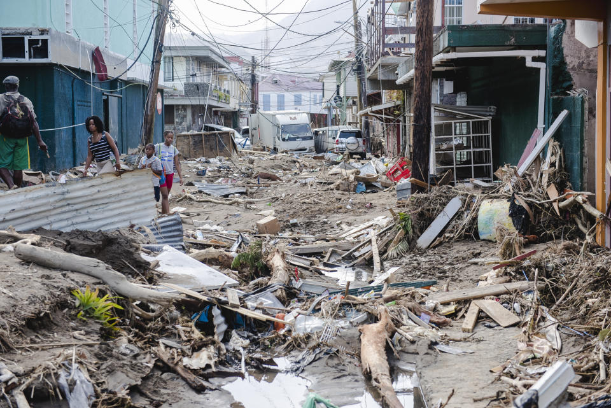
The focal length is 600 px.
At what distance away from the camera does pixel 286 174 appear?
25422 mm

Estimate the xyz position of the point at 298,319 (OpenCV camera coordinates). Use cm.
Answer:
(-7, 126, 656)

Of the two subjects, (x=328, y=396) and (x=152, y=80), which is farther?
(x=152, y=80)

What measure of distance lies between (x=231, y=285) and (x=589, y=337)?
3.89 m

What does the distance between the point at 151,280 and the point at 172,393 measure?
215 cm

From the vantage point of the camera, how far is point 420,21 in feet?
35.1

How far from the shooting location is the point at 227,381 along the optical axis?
5.51 meters

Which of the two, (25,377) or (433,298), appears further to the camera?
(433,298)

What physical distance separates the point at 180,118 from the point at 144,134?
96.0 feet

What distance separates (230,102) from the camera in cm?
5662

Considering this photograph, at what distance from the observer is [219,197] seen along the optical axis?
1777 cm

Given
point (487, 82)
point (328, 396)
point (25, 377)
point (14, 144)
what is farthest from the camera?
point (487, 82)

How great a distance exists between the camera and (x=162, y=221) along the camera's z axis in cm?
947

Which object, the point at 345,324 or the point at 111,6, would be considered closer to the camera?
the point at 345,324

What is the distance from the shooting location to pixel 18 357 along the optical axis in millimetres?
4379

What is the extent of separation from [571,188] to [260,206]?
905 centimetres

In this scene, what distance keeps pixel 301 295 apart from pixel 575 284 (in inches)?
129

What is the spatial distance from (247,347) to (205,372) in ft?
2.56

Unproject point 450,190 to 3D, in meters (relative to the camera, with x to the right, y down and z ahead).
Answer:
(2.60, -0.24, 10.87)

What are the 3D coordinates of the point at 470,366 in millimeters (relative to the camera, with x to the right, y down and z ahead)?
(1520, 1494, 5566)

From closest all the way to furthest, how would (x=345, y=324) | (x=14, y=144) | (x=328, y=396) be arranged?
1. (x=328, y=396)
2. (x=345, y=324)
3. (x=14, y=144)

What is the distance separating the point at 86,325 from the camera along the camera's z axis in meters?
5.26

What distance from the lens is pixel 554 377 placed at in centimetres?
379
